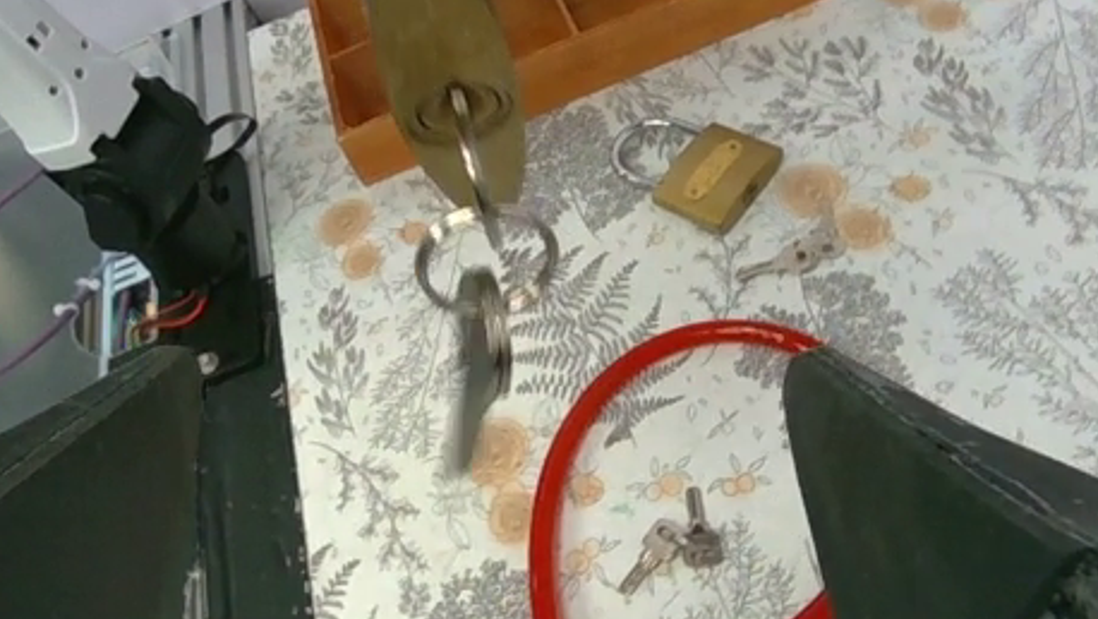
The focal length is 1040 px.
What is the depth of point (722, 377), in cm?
55.0
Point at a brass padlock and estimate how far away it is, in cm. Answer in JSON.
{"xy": [720, 169], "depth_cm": 61.5}
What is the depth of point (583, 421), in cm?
55.2
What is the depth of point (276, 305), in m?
0.678
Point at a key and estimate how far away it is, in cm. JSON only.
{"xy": [665, 538], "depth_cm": 50.6}
